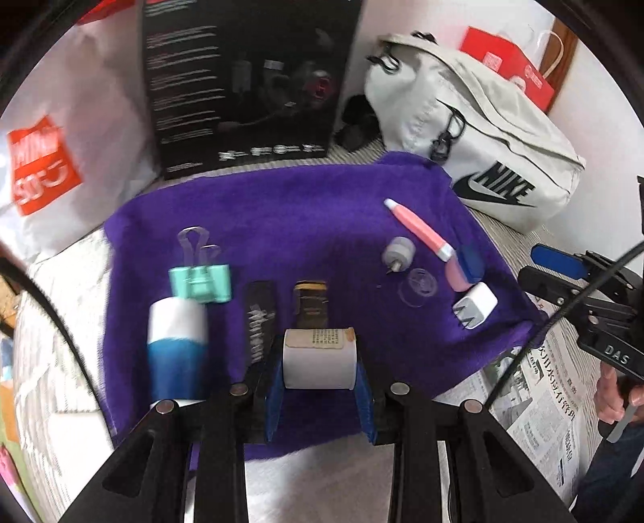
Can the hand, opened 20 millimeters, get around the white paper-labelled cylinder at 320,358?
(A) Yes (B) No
B
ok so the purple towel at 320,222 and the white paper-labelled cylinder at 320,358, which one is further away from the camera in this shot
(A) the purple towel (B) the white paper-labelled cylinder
A
